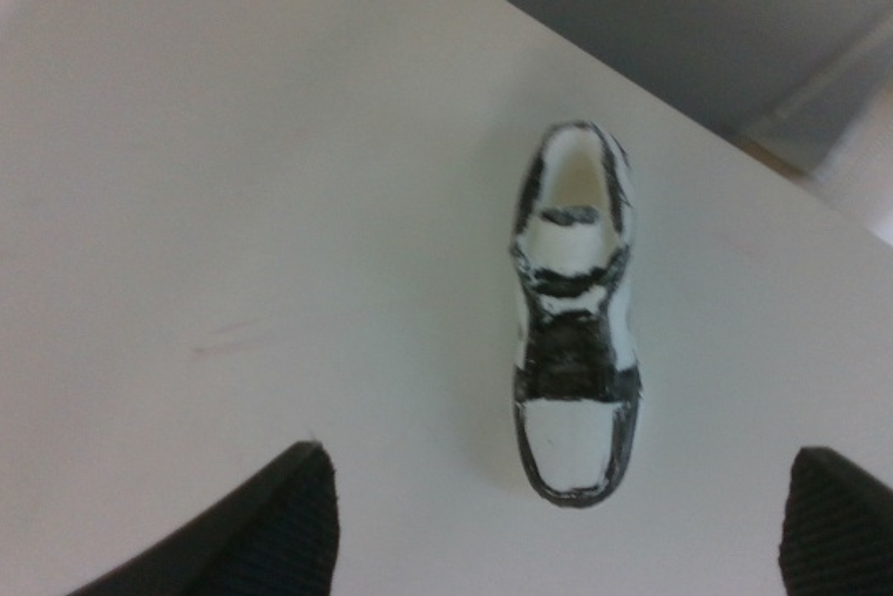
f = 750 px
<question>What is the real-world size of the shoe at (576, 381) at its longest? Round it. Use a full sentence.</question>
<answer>In the real world, the longest dimension of the shoe at (576, 381) is about 6 inches.</answer>
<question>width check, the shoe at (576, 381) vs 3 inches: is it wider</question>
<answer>no</answer>
